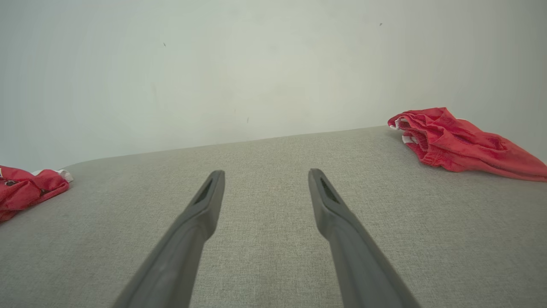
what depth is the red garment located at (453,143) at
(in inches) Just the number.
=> 10.3
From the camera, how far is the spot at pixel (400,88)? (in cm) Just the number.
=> 56.0
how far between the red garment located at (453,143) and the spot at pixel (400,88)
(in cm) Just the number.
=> 37.0
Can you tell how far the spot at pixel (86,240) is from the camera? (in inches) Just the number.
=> 10.5
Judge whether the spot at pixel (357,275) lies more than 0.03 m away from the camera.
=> yes
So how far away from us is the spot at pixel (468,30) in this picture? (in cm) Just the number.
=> 47.9
